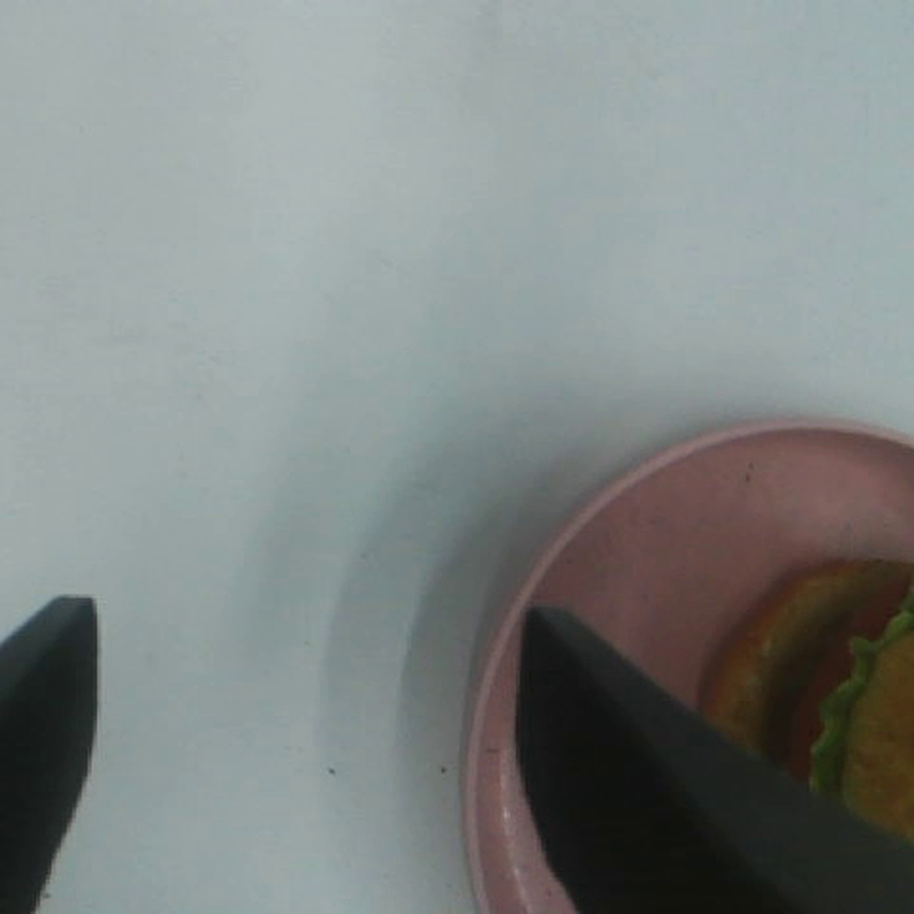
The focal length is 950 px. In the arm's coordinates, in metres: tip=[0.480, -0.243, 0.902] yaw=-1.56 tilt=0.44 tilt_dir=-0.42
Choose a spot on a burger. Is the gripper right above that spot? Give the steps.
Burger: at (854, 694)
Going straight down, the gripper lands at: (202, 552)
Gap right in the image ≈ 0.145 m
Gap up in the image ≈ -0.027 m
Image right, in the arm's axes = (cos(yaw), sin(yaw)) = (cos(-1.56), sin(-1.56)) = (0.011, -1.000)
Image up, in the arm's axes = (-sin(yaw), cos(yaw)) = (1.000, 0.011)
Move = gap right × image right + gap up × image up = 0.145 × (0.011, -1.000) + (-0.027) × (1.000, 0.011) = (-0.025, -0.145) m
Goal = tip + move = (0.480, -0.243) + (-0.025, -0.145) = (0.455, -0.388) m
Length of the move = √((-0.025)² + (-0.145)²) = 0.147 m
Lined up (within 0.02 m)? 0.147 ≥ 0.02, so no
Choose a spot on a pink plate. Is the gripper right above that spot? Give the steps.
Pink plate: at (625, 553)
Going straight down, the gripper lands at: (202, 552)
Gap right in the image ≈ 0.110 m
Gap up in the image ≈ 0.002 m
Image right, in the arm's axes = (cos(yaw), sin(yaw)) = (cos(-1.56), sin(-1.56)) = (0.011, -1.000)
Image up, in the arm's axes = (-sin(yaw), cos(yaw)) = (1.000, 0.011)
Move = gap right × image right + gap up × image up = 0.110 × (0.011, -1.000) + 0.002 × (1.000, 0.011) = (0.003, -0.110) m
Goal = tip + move = (0.480, -0.243) + (0.003, -0.110) = (0.483, -0.353) m
Length of the move = √(0.003² + (-0.110)²) = 0.110 m
Lined up (within 0.02 m)? 0.110 ≥ 0.02, so no
